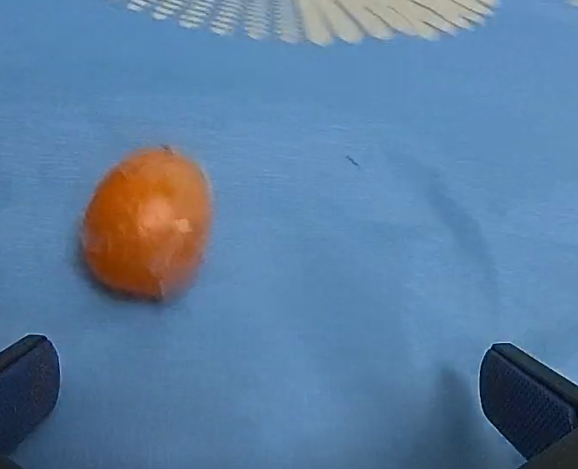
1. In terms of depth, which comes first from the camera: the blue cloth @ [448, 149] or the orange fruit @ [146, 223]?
The orange fruit.
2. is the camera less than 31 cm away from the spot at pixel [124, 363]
Yes.
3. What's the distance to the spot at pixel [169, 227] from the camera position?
16.3 cm.
